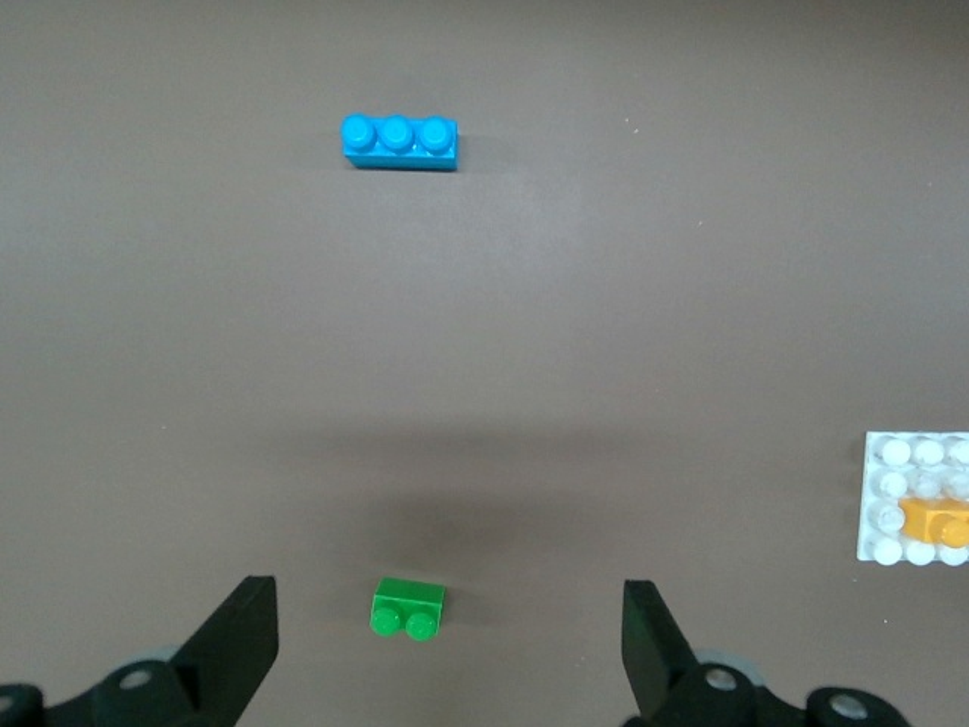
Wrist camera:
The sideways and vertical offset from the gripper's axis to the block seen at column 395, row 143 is 2.6 inches left and 8.6 inches up.
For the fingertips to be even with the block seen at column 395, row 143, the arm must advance 12.9 inches.
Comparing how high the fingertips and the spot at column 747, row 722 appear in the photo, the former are higher.
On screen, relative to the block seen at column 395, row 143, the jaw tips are lower.
